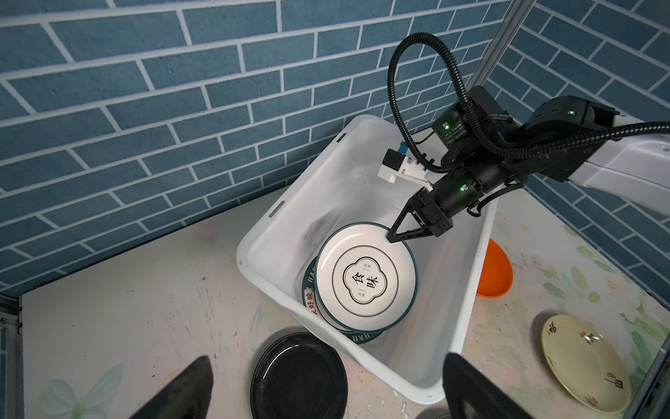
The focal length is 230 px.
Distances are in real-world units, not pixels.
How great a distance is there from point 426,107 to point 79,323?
3.028ft

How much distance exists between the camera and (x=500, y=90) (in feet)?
2.266

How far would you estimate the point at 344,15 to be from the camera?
1.242 ft

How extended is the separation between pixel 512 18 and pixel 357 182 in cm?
55.6

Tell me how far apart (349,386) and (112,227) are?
0.498m

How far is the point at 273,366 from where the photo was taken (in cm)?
37.9

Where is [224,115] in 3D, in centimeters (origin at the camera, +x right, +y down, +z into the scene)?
(-16.8, -17.6, 38.9)

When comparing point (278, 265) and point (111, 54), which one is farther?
point (278, 265)

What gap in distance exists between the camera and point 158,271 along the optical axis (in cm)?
45.2

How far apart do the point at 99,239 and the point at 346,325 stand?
473mm

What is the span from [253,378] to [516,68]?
3.061ft

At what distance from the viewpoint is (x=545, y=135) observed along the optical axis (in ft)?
0.855

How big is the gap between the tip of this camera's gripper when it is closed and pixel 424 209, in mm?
300

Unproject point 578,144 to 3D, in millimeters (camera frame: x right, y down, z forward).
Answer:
(253, -80, 236)

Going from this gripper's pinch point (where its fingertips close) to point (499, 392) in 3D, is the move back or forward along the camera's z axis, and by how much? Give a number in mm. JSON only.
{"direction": "back", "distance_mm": 23}

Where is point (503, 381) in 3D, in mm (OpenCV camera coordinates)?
(317, 252, 416)

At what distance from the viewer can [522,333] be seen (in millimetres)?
463

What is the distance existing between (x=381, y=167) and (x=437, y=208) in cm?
10.5

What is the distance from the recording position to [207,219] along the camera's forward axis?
0.517 meters

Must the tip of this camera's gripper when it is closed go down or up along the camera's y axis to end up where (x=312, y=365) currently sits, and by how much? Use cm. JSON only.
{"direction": "down", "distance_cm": 16.0}

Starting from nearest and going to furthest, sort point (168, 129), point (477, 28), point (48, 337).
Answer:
point (168, 129)
point (48, 337)
point (477, 28)

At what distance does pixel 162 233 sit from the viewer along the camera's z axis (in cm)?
50.2

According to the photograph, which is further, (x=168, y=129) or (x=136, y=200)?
(x=136, y=200)

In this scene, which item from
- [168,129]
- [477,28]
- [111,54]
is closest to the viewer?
[111,54]

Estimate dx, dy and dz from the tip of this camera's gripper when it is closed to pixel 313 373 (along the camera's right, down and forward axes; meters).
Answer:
(-0.018, 0.169, 0.291)

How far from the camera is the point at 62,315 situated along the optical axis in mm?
401

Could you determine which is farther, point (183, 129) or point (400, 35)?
point (400, 35)
